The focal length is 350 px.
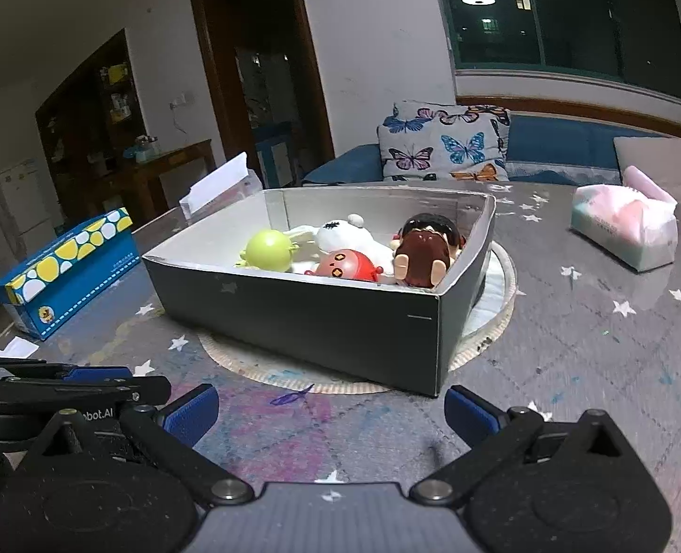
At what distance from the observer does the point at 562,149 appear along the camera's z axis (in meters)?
1.51

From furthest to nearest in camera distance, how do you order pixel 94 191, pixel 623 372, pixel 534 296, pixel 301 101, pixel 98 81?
pixel 301 101 > pixel 98 81 > pixel 94 191 > pixel 534 296 > pixel 623 372

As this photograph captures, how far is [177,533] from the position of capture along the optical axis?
1.48 inches

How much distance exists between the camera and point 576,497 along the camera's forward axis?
0.137 feet

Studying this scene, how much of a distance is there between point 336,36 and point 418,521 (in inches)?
90.40

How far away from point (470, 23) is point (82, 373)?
2.86 m

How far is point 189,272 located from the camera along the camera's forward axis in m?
0.26

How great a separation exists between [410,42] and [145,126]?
226.9 cm

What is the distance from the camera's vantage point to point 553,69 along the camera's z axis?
1.86 meters

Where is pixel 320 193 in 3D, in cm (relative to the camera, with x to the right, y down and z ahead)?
(-2.3, -9.6, 39.5)

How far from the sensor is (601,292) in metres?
0.25

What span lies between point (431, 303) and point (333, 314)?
6.0 cm

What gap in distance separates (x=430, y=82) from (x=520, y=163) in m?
0.69

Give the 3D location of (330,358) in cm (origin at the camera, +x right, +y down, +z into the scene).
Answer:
(-0.6, 5.3, 22.3)

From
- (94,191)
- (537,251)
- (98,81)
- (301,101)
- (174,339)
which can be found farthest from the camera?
(301,101)

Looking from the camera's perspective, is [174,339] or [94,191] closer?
[174,339]

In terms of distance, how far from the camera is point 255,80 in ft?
11.54

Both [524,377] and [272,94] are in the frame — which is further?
[272,94]

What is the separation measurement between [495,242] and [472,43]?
8.231 feet

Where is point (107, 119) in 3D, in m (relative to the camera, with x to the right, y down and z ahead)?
(-2.312, -1.649, 2.683)

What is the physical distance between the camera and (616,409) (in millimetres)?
151

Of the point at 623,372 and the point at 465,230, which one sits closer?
the point at 623,372

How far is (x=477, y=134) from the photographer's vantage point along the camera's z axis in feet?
4.85
